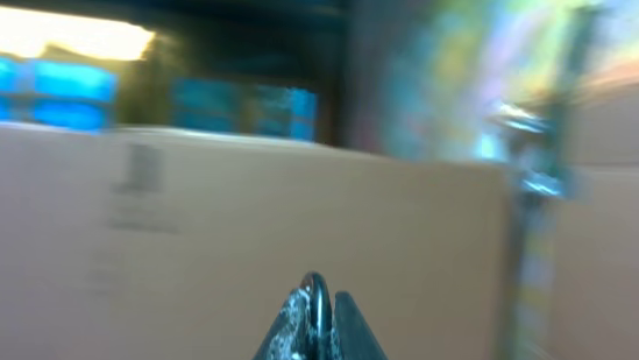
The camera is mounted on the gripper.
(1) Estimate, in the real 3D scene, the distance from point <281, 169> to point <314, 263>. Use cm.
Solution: ~15.5 cm
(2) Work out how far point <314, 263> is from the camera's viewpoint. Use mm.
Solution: ~589 mm
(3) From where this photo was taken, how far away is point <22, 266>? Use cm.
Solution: ~54.3 cm
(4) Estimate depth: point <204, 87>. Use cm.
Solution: ~316.2 cm
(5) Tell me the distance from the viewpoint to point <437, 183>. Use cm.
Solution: ~60.5 cm
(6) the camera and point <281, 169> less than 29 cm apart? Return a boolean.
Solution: false
